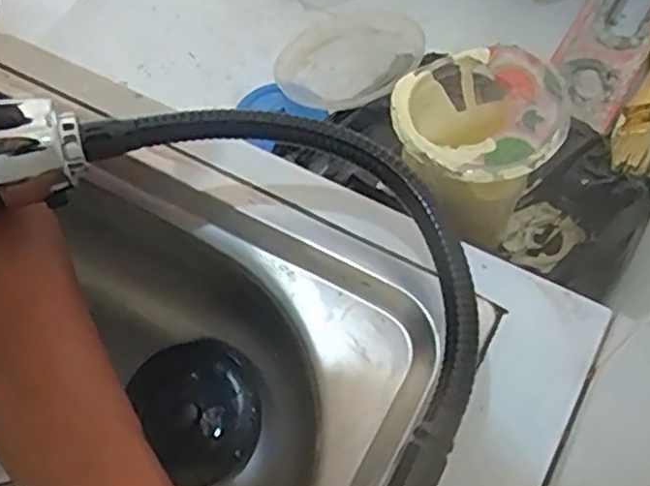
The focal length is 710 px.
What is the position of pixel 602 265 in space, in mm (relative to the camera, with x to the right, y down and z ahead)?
(166, 14, 428)

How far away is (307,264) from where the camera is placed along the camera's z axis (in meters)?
0.375

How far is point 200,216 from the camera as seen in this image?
15.53 inches

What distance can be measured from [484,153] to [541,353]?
108 millimetres

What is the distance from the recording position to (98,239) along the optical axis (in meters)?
0.456

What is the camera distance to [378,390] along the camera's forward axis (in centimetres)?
34.5

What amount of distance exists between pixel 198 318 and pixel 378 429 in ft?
0.552

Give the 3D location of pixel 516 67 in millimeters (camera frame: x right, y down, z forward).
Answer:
(109, -100, 406)

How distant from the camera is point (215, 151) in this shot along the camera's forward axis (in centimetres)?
40.3

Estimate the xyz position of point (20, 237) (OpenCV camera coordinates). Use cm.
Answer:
(-14.6, -0.3, 34.3)

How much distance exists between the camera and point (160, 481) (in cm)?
28.7

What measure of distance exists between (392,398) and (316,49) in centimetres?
34.7

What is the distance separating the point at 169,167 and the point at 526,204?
271 millimetres

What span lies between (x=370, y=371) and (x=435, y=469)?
79 millimetres

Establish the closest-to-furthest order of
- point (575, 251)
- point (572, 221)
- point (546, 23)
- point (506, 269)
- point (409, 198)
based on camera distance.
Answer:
point (409, 198), point (506, 269), point (575, 251), point (572, 221), point (546, 23)

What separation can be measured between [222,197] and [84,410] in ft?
0.453

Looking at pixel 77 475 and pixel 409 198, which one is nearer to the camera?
pixel 77 475

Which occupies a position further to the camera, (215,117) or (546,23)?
(546,23)

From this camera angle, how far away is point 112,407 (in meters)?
0.306

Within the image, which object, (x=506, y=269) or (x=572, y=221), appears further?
(x=572, y=221)

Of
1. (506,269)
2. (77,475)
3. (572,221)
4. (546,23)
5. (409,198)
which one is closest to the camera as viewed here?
(77,475)

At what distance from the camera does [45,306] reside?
0.324m

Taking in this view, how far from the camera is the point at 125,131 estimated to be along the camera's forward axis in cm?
33.4
